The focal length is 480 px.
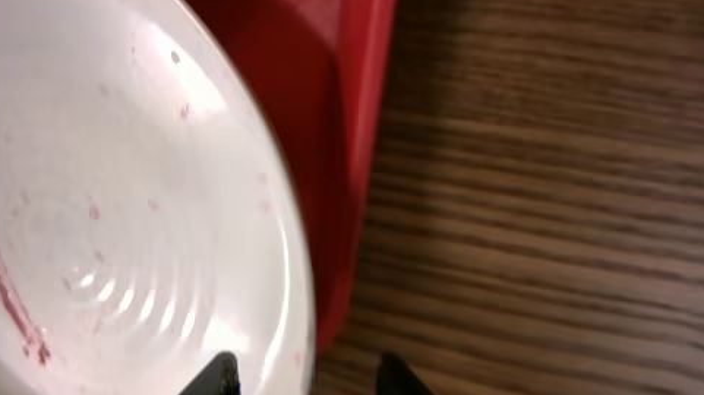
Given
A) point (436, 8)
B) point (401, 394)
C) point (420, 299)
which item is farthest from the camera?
point (420, 299)

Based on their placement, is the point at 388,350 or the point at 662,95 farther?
the point at 388,350

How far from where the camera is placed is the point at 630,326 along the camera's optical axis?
0.377 ft

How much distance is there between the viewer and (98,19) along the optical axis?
0.357ft

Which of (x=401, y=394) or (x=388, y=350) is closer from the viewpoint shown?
(x=401, y=394)

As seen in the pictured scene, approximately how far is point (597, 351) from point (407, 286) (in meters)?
0.047

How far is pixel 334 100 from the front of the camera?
109mm

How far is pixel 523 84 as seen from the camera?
0.329ft

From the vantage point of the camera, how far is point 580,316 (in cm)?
11.7

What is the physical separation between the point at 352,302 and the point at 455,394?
0.130 ft

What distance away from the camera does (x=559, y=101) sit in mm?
100

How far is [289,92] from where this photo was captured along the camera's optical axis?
0.112 metres

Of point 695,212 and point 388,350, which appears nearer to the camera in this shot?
point 695,212

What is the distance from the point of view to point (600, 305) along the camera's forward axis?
11.5 cm

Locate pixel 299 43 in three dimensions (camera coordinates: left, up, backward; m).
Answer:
(0.012, 0.035, -0.107)

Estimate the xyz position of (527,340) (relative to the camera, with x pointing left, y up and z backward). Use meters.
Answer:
(-0.044, -0.036, -0.123)

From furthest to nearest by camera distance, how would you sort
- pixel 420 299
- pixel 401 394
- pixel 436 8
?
pixel 420 299, pixel 436 8, pixel 401 394

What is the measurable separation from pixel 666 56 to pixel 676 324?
5.9cm

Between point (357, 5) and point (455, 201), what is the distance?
0.161ft

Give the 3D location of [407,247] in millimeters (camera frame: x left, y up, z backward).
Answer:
(-14, -13, -123)

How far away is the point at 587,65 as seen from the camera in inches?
3.78

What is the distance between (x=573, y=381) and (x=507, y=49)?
84 millimetres

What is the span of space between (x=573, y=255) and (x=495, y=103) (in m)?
0.039
